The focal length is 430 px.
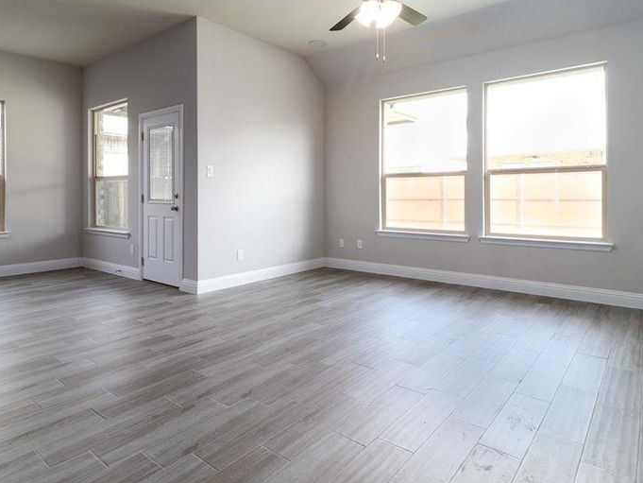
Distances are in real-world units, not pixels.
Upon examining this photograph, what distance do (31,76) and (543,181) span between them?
6679 millimetres

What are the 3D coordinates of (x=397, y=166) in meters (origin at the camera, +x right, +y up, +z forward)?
(1.02, 1.01, 5.90)

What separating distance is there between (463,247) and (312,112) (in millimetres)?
2852

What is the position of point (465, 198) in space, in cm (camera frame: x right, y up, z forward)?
(173, 52, 524)

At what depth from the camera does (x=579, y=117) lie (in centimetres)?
450

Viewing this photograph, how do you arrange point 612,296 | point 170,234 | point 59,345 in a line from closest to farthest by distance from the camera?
point 59,345
point 612,296
point 170,234

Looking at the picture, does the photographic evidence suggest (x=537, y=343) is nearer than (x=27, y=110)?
Yes

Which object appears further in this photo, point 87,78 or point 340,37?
point 87,78

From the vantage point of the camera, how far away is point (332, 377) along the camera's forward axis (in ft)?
8.28

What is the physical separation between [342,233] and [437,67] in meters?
2.54

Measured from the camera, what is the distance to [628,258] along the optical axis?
13.8 ft

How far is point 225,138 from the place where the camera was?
5.01m

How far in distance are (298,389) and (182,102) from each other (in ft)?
12.2

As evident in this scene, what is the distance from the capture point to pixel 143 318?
377 centimetres

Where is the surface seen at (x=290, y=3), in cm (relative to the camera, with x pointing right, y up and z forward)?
(-31, 234, 428)

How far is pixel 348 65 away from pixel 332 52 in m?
0.29

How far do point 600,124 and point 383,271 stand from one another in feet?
9.69

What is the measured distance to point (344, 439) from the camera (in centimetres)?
186

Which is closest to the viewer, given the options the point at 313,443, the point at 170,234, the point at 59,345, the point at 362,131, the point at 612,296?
the point at 313,443

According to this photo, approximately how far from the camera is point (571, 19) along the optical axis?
4.25 m

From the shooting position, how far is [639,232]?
4.15m

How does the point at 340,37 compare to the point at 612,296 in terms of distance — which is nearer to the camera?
the point at 612,296

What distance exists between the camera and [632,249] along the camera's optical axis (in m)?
4.18
